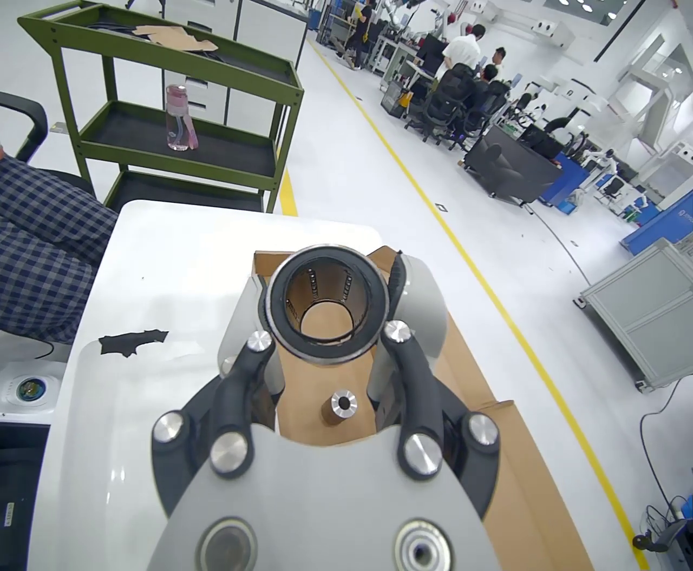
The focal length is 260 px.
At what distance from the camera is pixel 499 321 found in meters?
1.57

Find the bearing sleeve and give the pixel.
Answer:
(327, 257)

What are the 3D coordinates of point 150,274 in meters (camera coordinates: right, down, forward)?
(-0.322, 0.000, 0.433)

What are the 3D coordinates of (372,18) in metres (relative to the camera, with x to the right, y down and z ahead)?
(0.592, -4.430, 4.177)

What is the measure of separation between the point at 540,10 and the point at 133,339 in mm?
7089

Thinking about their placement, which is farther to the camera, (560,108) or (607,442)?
(560,108)

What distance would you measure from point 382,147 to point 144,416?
2.99 metres

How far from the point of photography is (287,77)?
920 mm

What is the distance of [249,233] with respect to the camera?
22.15 inches

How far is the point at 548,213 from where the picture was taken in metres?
3.35

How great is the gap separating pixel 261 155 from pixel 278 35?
836 mm

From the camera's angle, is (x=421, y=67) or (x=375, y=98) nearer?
(x=421, y=67)

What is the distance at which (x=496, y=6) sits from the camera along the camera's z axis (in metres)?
4.38

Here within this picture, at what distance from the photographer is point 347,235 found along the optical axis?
0.66 m

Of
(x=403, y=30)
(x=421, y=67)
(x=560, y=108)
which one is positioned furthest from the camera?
(x=403, y=30)

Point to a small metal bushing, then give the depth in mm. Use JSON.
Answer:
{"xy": [343, 402], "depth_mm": 364}

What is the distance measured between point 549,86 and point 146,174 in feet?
12.76

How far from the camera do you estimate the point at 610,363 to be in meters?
1.70

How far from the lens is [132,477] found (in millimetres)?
275
